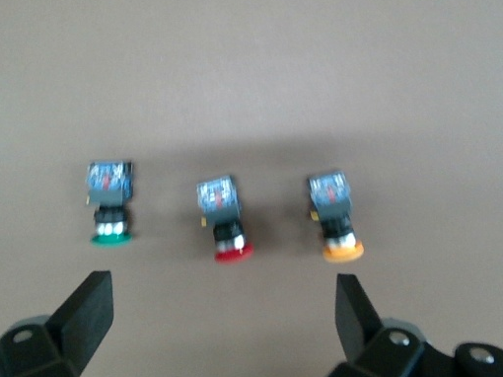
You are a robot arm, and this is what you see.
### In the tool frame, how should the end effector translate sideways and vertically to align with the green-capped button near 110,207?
The gripper should go 0.121 m to the left and 0.022 m down.

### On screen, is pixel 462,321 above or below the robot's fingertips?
In the photo, pixel 462,321 is below the robot's fingertips.

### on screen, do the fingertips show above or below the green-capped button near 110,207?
In the photo, the fingertips are below the green-capped button near 110,207.

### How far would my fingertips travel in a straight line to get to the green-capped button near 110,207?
0.231 m away.

